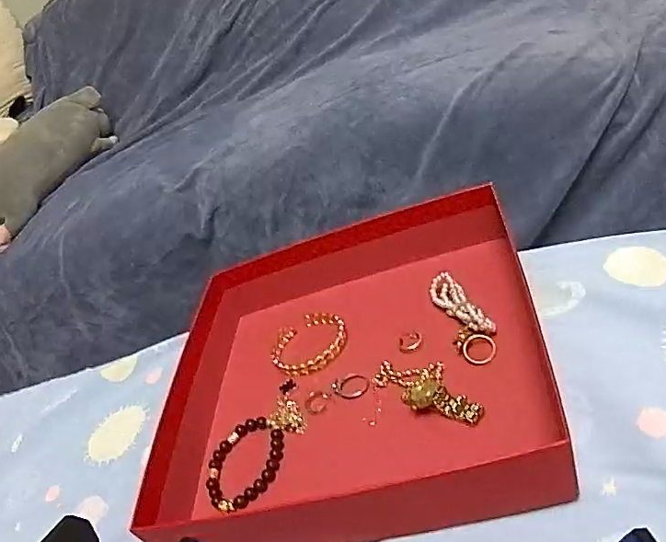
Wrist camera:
How far does the surface at (189, 480) sit from the surface at (20, 97) in centimetres? Digits only.
171.4

Find the depth of the surface at (157, 536). (Unit: centimetres) Digits only.
27.7

Farther one, the surface at (189, 480) or the surface at (384, 517)?
surface at (189, 480)

Check which of the surface at (144, 14) and the surface at (20, 97) is farther from the camera.
surface at (20, 97)

Range to the surface at (175, 415) in centimetres? Digits only.
36.1

Now find how far the surface at (175, 415) is from the surface at (157, 536). (Unit: centimetres) Digits only.
9.7

